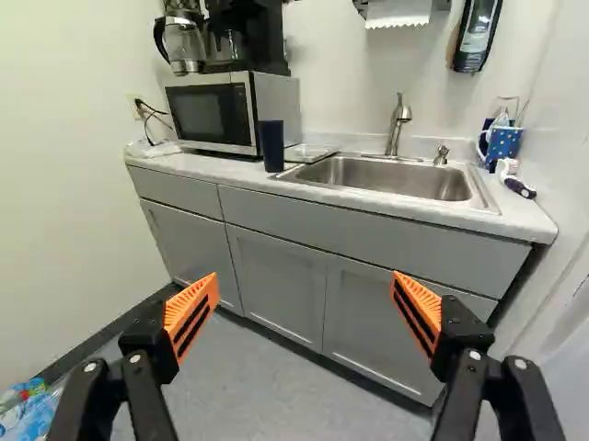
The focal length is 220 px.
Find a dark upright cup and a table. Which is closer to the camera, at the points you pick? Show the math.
Dark upright cup: pixel (271, 146), depth: about 69.3 cm
Table: pixel (210, 167), depth: about 81.6 cm
Compare the depths: 69.3 < 81.6
Closer to the camera: dark upright cup
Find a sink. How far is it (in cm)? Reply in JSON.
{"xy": [396, 179], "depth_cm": 87.5}
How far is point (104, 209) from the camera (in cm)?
93.5
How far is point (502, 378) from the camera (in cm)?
10.0
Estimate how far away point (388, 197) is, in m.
0.541
